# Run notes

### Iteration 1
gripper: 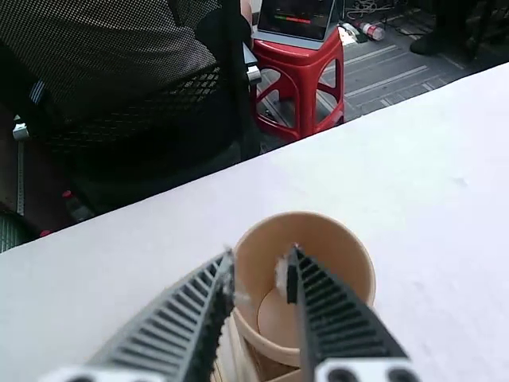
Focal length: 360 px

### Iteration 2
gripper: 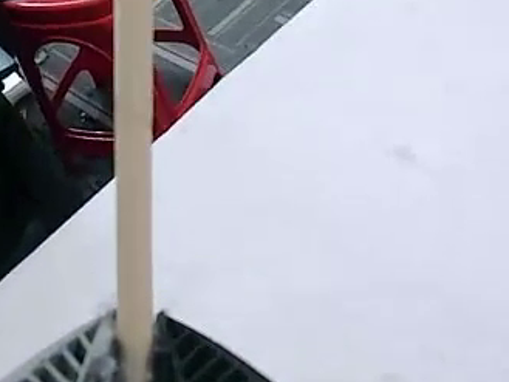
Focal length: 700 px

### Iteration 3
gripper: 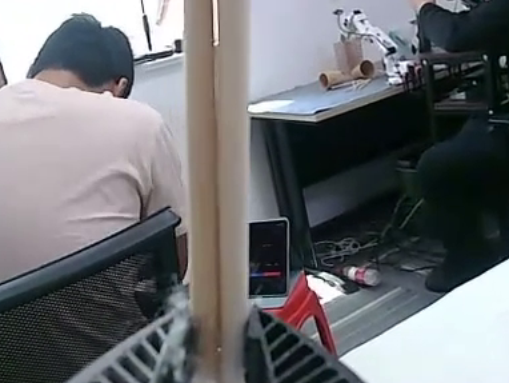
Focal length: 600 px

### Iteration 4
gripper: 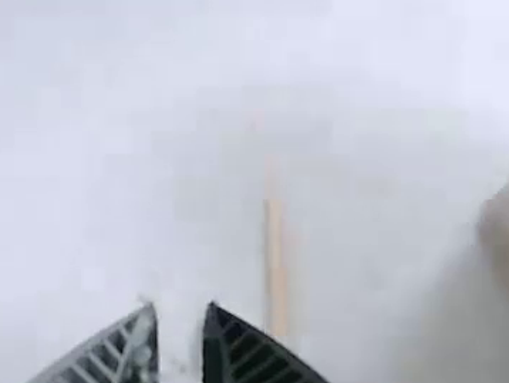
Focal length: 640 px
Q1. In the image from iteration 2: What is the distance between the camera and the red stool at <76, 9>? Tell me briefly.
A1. Somewhere near 125.2 centimeters.

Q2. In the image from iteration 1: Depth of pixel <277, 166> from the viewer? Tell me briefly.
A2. Maybe 48.7 centimeters.

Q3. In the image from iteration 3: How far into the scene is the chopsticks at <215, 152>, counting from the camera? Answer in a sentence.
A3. It's about 12.2 centimeters away.

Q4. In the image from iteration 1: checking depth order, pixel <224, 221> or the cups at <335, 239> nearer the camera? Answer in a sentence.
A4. The cups at <335, 239> are closer to the camera.

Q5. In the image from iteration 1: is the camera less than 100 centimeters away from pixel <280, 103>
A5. no

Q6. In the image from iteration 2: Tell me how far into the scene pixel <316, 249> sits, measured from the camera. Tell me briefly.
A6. Depth: 45.0 centimeters.

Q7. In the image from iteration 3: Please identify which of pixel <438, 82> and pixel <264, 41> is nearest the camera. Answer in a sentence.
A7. Pixel <438, 82> is the nearer one.

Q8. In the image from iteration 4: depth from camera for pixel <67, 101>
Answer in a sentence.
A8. It's about 33.7 centimeters away.

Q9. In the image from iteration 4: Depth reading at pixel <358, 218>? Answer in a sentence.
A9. The camera is 27.2 centimeters from pixel <358, 218>.

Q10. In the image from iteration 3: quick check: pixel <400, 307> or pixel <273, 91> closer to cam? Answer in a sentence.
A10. That would be pixel <400, 307>.

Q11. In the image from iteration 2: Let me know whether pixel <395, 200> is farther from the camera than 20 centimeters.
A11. yes

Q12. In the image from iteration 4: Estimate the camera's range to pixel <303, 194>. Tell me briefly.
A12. Roughly 28.3 centimeters.

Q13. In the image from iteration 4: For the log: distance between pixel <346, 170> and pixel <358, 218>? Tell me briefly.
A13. Looks like 2.4 centimeters.

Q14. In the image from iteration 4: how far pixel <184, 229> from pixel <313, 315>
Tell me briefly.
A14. Around 6.9 centimeters, point to point.

